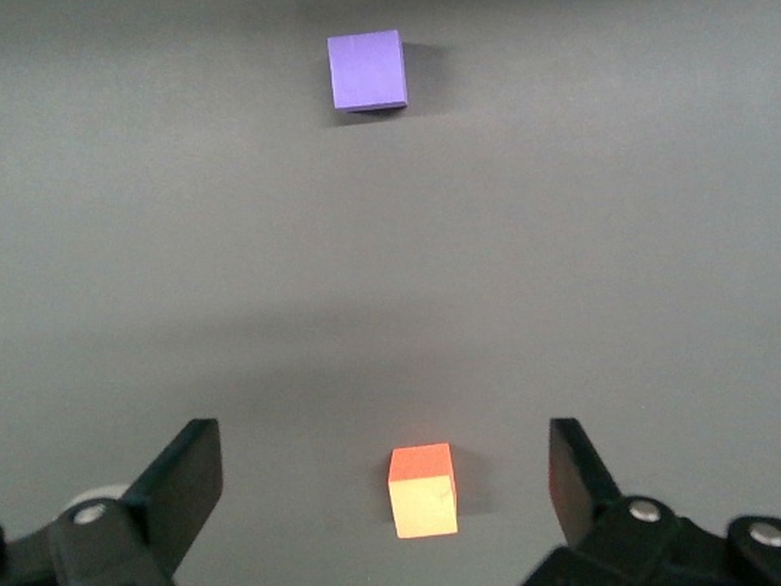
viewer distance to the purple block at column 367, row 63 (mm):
486
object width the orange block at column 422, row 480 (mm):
62
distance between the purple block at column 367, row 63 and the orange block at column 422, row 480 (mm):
393
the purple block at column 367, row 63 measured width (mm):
62
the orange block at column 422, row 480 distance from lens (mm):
540
